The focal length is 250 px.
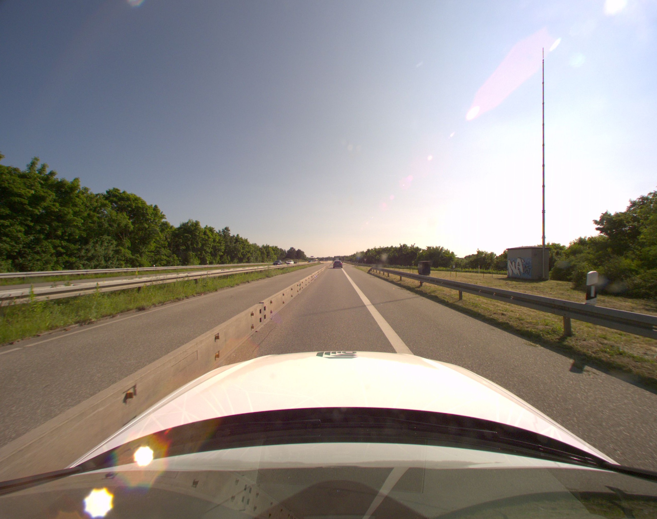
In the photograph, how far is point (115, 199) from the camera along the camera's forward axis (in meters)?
29.3

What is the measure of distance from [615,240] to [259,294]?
86.0 feet

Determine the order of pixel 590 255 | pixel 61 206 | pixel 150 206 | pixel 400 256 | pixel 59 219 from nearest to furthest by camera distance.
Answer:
pixel 590 255, pixel 61 206, pixel 59 219, pixel 150 206, pixel 400 256

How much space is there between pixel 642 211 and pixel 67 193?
3847cm

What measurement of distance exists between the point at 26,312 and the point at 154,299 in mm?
3185

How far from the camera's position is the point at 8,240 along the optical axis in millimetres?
18490

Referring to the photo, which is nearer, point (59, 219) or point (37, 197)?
point (37, 197)

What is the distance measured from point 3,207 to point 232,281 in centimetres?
1787

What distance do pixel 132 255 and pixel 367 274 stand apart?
29469 mm

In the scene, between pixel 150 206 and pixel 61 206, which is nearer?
pixel 61 206

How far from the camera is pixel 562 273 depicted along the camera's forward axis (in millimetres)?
22860

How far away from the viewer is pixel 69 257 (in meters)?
23.3

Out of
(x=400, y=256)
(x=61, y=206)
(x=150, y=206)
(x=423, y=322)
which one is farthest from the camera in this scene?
(x=400, y=256)

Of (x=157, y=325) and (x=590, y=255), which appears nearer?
(x=157, y=325)

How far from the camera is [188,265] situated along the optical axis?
4273 cm

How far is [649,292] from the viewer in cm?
1065

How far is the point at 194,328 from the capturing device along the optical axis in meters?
5.73

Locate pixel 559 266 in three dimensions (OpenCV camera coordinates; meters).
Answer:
(21.60, 0.80, 23.51)

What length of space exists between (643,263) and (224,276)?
25.2 metres

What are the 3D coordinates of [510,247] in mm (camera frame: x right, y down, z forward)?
(17452, -971, 24208)

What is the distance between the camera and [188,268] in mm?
35992

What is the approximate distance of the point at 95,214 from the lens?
953 inches

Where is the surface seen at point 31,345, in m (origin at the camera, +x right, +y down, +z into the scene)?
(-5.77, 1.64, 4.70)
